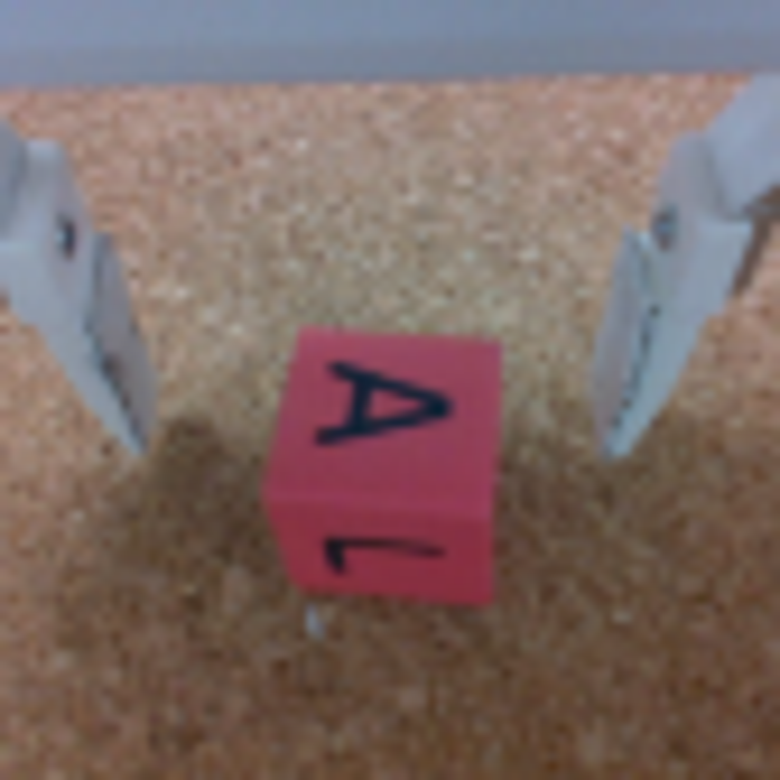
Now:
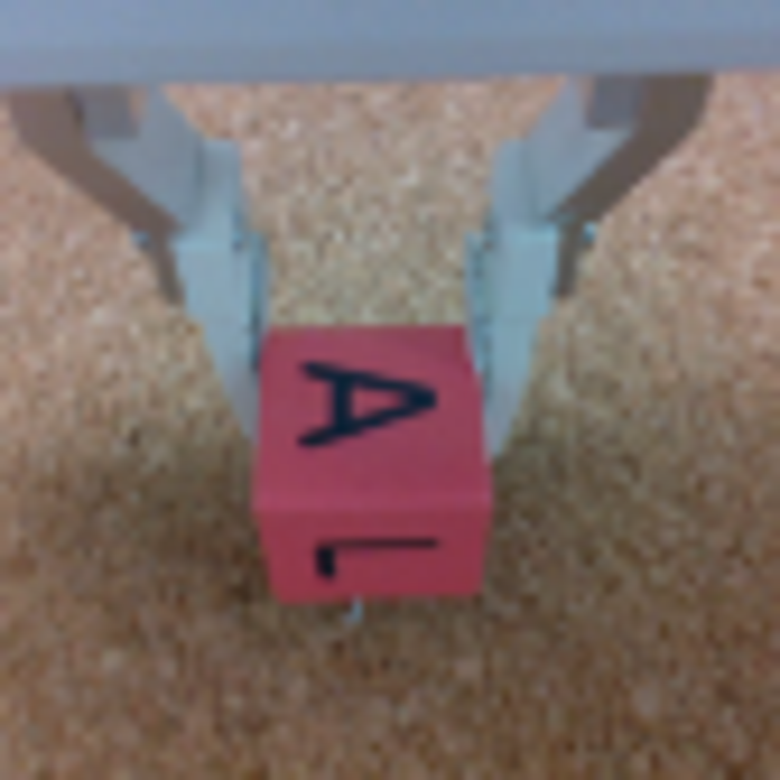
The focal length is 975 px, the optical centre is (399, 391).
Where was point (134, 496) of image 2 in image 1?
[101, 504]
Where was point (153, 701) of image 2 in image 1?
[92, 708]
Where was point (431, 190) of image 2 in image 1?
[436, 210]
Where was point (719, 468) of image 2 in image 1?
[699, 508]
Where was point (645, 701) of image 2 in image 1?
[591, 745]
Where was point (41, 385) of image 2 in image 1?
[29, 388]
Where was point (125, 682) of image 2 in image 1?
[68, 688]
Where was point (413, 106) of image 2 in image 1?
[428, 126]
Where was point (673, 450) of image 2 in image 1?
[652, 485]
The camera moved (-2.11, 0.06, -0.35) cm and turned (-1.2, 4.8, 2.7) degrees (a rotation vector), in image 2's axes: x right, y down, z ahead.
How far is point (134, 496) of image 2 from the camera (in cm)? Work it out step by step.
Match in image 1: (101, 504)
Lens distortion: small
Without the rotation = (101, 504) rotated by (1.2, -4.8, -2.7) degrees = (15, 503)
Shift in x = 15 - 134 = -119 px
Pixels from centre = 15 - 399 = -384 px
Depth = (focal length · move right - pixels from centre · move ahead) / shift = (975 · (-2.11) - (-384) · (-0.35)) / (-119) = (-2057.25 - 134.4) / (-119) = -2191.65 / (-119) = 18.4 cm
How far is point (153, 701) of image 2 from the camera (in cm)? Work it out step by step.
Match in image 1: (92, 708)
Lens distortion: small
Without the rotation = (92, 708) rotated by (1.2, -4.8, -2.7) degrees = (17, 711)
Shift in x = 17 - 153 = -136 px
Pixels from centre = 17 - 399 = -382 px
Depth = (focal length · move right - pixels from centre · move ahead) / shift = (975 · (-2.11) - (-382) · (-0.35)) / (-136) = (-2057.25 - 133.7) / (-136) = -2190.95 / (-136) = 16.1 cm
